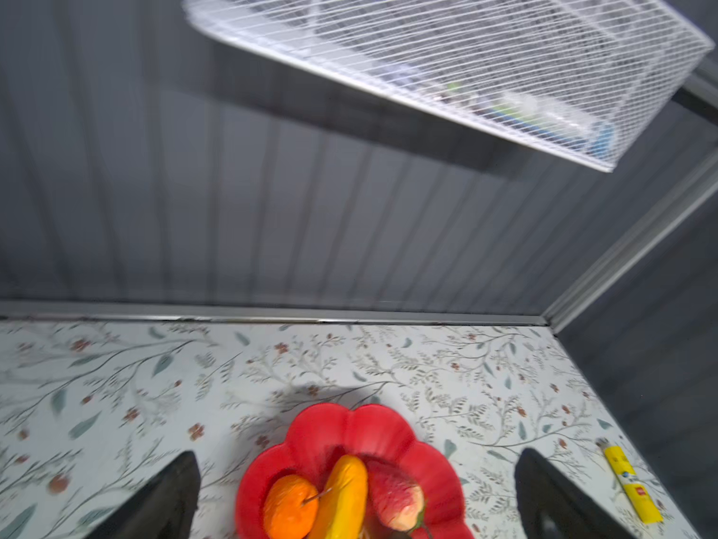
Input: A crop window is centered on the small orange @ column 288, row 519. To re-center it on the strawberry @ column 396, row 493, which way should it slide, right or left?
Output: right
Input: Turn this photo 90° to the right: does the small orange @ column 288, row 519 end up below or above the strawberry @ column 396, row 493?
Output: above
